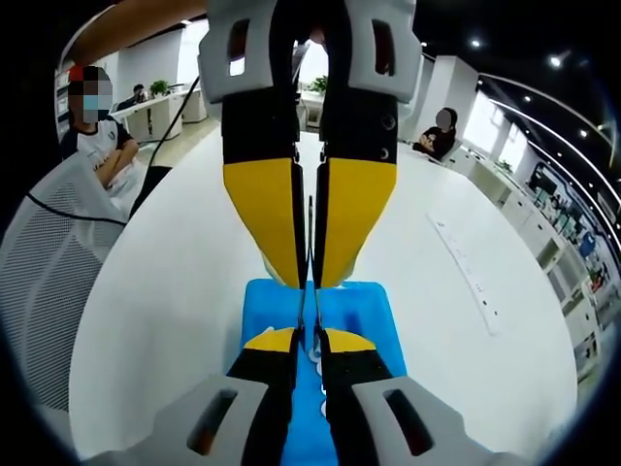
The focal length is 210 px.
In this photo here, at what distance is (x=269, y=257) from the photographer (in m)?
0.07

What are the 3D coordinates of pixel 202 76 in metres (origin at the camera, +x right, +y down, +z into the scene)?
(-0.037, -0.054, 0.045)

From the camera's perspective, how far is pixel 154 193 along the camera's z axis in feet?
0.97

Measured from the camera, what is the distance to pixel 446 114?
1.54 m

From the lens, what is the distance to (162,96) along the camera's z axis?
2.16 m

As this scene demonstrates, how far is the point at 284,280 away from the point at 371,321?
14.0 centimetres

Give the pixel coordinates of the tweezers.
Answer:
(310, 234)

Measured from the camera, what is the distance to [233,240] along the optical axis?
258 millimetres

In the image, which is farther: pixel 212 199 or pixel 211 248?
pixel 212 199

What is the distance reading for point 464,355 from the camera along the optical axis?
178mm

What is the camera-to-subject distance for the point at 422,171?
0.64m

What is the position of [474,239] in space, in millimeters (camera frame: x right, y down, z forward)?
(391, 5, 383)

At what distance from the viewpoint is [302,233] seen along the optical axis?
0.07m

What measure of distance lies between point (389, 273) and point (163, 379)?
29.7cm

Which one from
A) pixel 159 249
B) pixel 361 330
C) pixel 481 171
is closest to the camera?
pixel 361 330

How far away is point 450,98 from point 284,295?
15.097ft

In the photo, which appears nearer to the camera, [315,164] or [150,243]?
[150,243]

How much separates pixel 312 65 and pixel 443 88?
249.6 cm
